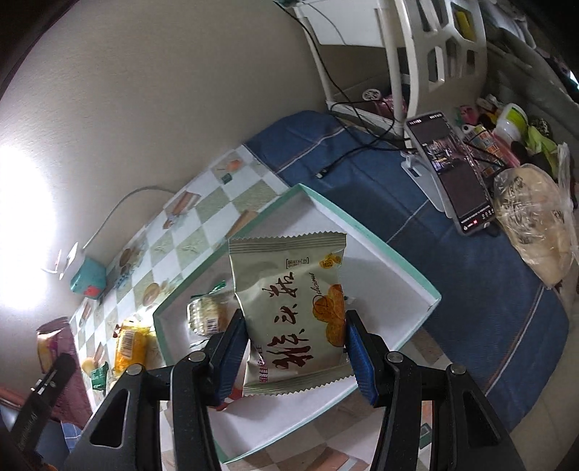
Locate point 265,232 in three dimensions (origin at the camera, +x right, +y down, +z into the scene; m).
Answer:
(-0.038, -0.031, 0.304)

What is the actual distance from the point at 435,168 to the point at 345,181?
0.450 ft

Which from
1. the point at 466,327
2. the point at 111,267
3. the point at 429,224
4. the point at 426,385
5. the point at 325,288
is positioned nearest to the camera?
the point at 426,385

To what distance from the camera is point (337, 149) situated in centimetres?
35.2

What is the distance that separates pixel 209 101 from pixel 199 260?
1.064 ft

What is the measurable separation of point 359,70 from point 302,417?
0.74 m

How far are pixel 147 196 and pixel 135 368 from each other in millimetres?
471

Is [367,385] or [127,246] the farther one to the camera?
[127,246]

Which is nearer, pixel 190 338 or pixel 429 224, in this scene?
pixel 429 224

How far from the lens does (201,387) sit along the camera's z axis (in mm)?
64

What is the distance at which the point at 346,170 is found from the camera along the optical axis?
0.32 m

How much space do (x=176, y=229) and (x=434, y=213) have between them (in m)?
0.43

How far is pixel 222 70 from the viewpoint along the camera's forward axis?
0.32 meters

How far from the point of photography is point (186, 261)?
1.104 feet

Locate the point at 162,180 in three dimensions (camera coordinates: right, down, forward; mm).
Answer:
(-288, -165, 410)

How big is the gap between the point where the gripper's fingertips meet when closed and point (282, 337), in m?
0.03

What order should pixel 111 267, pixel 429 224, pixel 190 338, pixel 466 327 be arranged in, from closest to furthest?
pixel 466 327
pixel 429 224
pixel 190 338
pixel 111 267

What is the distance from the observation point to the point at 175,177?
42.5cm

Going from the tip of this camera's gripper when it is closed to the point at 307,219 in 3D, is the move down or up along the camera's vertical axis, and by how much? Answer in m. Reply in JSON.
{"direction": "up", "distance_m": 0.086}

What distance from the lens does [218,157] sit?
0.45m

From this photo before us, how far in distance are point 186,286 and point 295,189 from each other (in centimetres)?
20.4

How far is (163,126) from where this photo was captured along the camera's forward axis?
1.097ft

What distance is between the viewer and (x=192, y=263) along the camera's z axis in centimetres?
32.9

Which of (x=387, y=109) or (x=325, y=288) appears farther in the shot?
(x=387, y=109)

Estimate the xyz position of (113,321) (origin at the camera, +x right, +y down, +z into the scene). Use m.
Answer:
(-0.376, 0.139, 0.338)

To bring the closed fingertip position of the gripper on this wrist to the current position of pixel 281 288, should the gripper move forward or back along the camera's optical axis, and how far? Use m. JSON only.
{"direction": "back", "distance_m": 0.019}

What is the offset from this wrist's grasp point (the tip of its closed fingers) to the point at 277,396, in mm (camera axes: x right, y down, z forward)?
(-18, 115, 75)
